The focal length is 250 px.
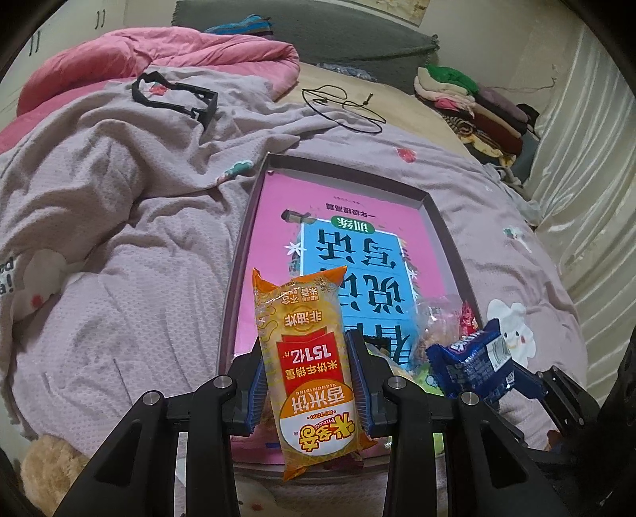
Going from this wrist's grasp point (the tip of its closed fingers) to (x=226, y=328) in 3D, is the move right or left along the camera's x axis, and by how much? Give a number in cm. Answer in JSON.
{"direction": "left", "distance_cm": 5.6}

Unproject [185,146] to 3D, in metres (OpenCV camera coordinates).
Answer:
(-0.155, -0.153, 0.241)

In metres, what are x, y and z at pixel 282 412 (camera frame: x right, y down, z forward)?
(-0.013, 0.057, 0.088)

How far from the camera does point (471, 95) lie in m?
1.11

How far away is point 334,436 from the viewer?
0.09 m

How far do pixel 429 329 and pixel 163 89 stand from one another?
0.47 metres

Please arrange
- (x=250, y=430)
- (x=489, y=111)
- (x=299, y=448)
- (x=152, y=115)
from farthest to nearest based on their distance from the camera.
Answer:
(x=489, y=111)
(x=152, y=115)
(x=299, y=448)
(x=250, y=430)

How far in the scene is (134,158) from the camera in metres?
0.19

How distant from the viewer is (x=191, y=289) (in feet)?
0.62

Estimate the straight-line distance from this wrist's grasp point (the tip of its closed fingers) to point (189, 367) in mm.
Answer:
94

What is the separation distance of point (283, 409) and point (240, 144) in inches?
11.75

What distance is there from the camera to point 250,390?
0.247 feet

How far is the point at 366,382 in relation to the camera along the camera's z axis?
0.08m

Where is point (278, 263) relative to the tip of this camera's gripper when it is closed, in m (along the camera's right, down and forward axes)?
(-0.030, -0.043, 0.082)

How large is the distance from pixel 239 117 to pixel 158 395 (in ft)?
1.31

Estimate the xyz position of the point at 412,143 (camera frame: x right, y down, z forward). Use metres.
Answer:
(0.254, -0.326, 0.526)

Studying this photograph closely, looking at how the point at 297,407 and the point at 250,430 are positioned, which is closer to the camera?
the point at 250,430

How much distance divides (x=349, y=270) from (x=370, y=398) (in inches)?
6.32

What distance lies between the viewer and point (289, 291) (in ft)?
0.34

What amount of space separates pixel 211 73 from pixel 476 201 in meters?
0.61

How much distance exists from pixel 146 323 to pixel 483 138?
1975 millimetres

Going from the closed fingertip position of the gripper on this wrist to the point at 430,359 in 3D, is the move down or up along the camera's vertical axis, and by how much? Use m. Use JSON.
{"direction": "down", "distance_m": 0.024}

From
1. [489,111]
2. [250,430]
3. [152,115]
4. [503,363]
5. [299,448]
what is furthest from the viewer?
[489,111]

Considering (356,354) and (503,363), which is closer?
(356,354)

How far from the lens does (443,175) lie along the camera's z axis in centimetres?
43.1

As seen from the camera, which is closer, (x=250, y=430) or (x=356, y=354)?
(x=250, y=430)

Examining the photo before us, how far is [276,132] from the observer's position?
315 millimetres
